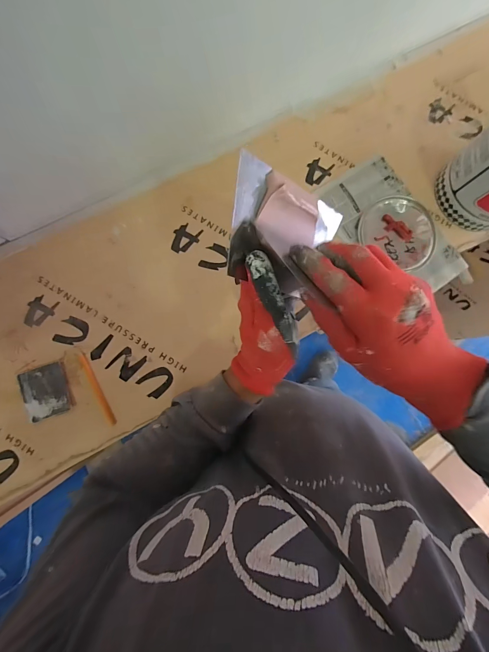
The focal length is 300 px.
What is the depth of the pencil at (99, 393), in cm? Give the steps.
Edge pixels: (78, 352), (114, 425)
Physical size across the line of sight ≈ 14.7 cm
Size in the image = √((114 − 78)² + (425 − 352)²) = 81 px
Distance = focal length × physical size / size in the image = 300 × 14.7 / 81 = 54.4 cm
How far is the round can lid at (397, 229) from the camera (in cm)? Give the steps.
Edge pixels: (362, 213), (432, 255)
Physical size across the line of sight ≈ 15.9 cm
Size in the image = √((432 − 362)² + (255 − 213)²) = 82 px
Distance = focal length × physical size / size in the image = 300 × 15.9 / 82 = 58.2 cm
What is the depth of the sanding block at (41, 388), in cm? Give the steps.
Edge pixels: (39, 366), (53, 416)
Physical size across the line of sight ≈ 9.2 cm
Size in the image = √((53 − 39)² + (416 − 366)²) = 52 px
Distance = focal length × physical size / size in the image = 300 × 9.2 / 52 = 53.1 cm
